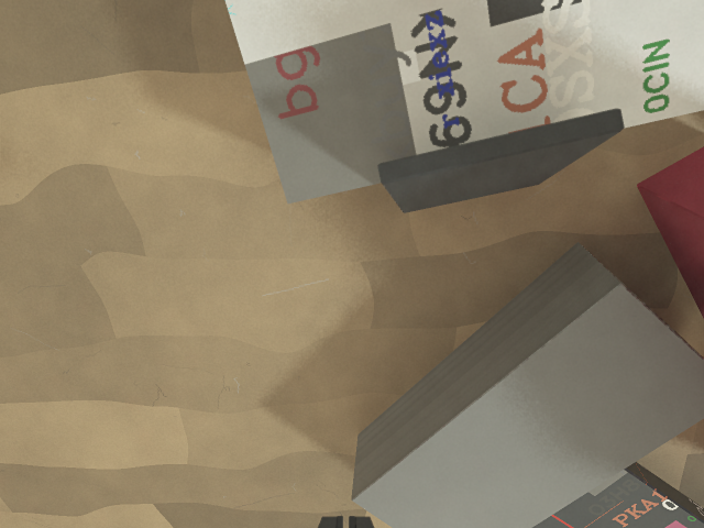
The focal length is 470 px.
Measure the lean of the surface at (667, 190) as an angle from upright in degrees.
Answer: 0
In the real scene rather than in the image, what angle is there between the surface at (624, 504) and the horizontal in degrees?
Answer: 0
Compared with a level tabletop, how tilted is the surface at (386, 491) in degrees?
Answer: 0
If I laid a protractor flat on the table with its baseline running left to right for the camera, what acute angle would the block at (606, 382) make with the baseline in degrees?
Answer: 50
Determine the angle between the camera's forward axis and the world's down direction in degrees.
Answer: 24
